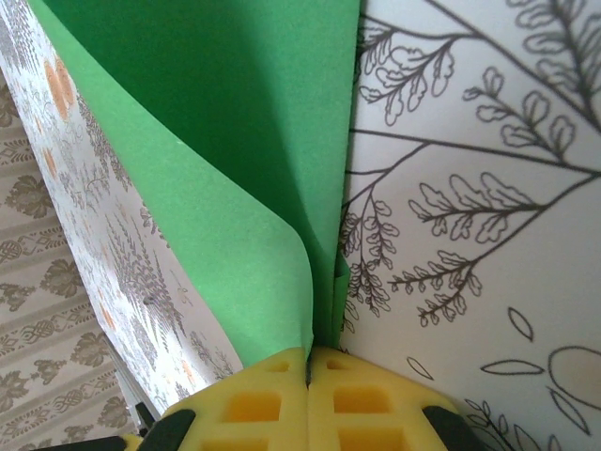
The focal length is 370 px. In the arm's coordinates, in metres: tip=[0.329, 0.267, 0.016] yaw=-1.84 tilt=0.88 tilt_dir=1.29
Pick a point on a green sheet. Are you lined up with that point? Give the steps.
Green sheet: pixel (218, 99)
Where the gripper would land, going straight down: (319, 357)
Offset right in the picture ≈ -0.021 m
Offset up in the picture ≈ 0.064 m
Picture right, in the arm's axes = (cos(yaw), sin(yaw)) = (cos(-1.84), sin(-1.84)) = (-0.266, -0.964)
Picture up, in the arm's axes = (-sin(yaw), cos(yaw)) = (0.964, -0.266)
Move = offset right · picture right + offset up · picture up = -0.021 · (-0.266, -0.964) + 0.064 · (0.964, -0.266) = (0.067, 0.003) m
Target = tip + move = (0.329, 0.267) + (0.067, 0.003) = (0.396, 0.270) m
Distance to move = √(0.067² + 0.003²) = 0.067 m
Lined up (within 0.02 m)? 0.067 ≥ 0.02, so no
